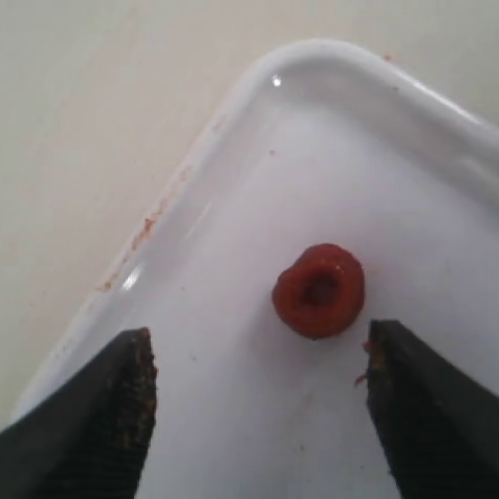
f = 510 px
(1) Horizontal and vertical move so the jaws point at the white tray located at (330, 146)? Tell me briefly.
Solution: 24 mm right and 38 mm up.
